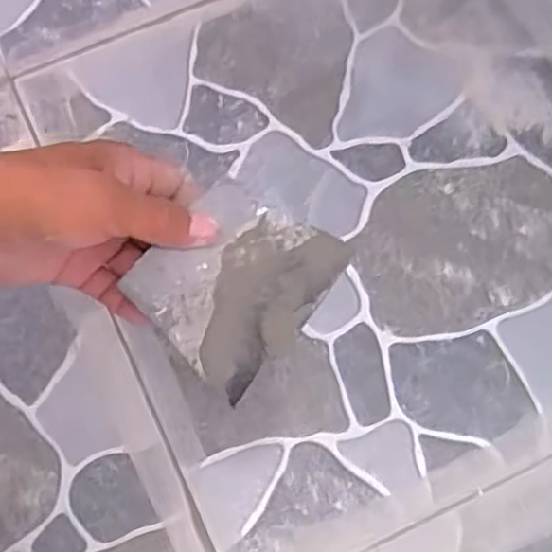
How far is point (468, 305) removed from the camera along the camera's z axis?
0.492 meters

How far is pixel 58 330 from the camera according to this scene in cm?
47.1

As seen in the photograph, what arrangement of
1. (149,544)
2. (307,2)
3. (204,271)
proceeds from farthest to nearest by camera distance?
(307,2) > (149,544) > (204,271)

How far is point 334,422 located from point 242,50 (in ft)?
0.896

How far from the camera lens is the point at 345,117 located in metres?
0.521

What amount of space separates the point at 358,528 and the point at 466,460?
0.081 m

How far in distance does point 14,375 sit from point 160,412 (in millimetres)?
98

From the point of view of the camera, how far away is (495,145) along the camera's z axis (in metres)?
0.524

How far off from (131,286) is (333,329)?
6.90 inches

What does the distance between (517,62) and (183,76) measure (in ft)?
0.800

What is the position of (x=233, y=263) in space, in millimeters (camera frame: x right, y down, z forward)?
(-21, -6, 353)

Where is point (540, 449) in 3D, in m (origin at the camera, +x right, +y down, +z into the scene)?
(0.167, 0.110, 0.471)

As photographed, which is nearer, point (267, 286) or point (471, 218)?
point (267, 286)

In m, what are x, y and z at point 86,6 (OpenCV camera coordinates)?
(-0.140, -0.199, 0.531)

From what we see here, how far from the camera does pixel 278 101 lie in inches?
20.65

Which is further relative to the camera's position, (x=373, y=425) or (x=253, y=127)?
(x=253, y=127)

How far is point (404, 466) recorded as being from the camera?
463 millimetres

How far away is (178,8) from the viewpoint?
1.768 ft

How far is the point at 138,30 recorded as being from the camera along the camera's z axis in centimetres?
53.2

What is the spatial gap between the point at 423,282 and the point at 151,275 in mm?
217

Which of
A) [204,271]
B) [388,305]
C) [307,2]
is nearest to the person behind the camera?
[204,271]

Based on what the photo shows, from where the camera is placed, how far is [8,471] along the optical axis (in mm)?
449

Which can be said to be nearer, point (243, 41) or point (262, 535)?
point (262, 535)
